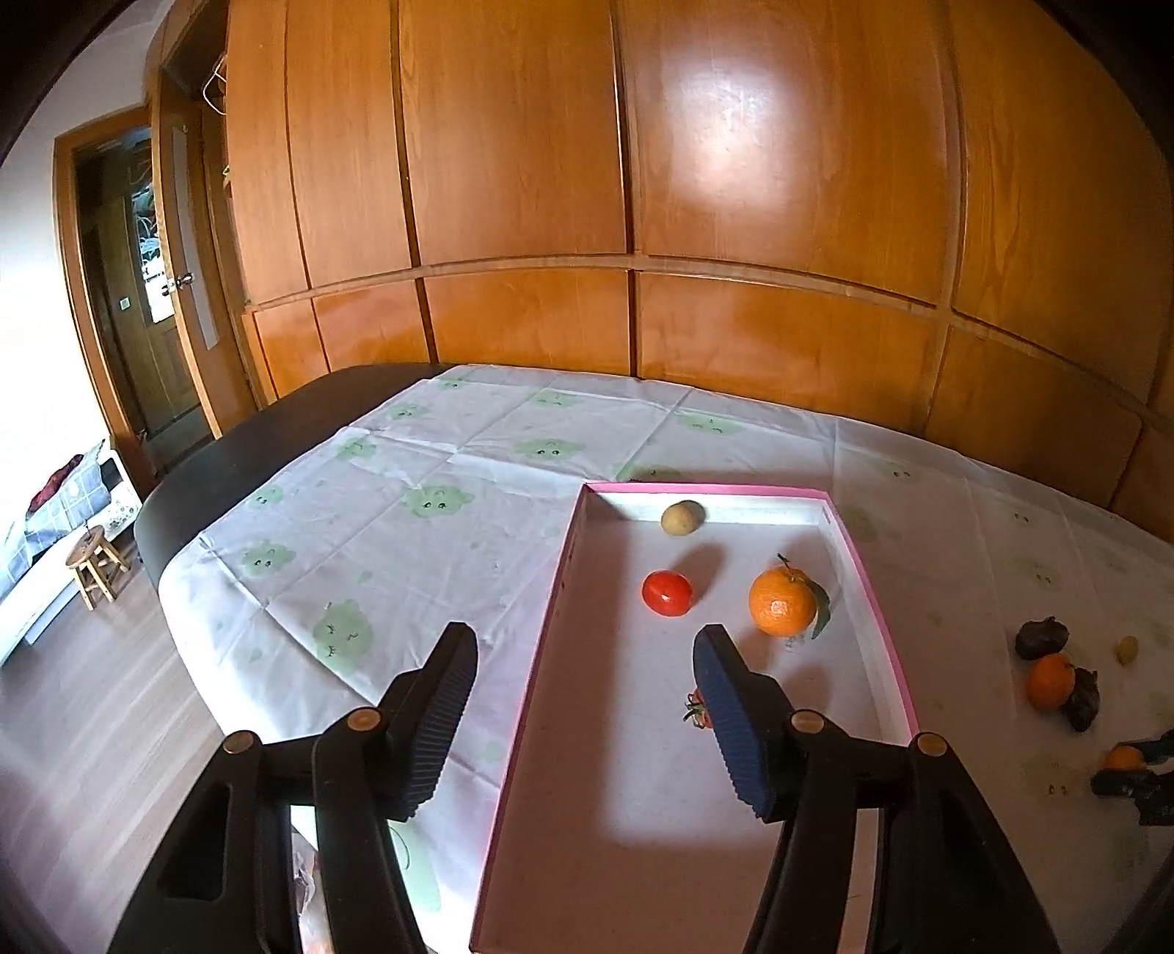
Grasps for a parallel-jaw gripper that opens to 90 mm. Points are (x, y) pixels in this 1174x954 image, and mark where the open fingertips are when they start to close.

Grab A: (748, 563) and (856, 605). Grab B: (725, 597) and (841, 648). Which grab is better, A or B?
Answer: B

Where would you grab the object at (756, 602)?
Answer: [[741, 587], [825, 649]]

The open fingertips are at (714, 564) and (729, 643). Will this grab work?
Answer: No

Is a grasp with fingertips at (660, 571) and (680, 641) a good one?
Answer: Yes

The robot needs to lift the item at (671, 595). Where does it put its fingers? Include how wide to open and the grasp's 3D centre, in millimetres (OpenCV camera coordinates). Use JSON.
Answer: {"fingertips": [[628, 589], [705, 617]], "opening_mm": 50, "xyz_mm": [49, 54, 260]}

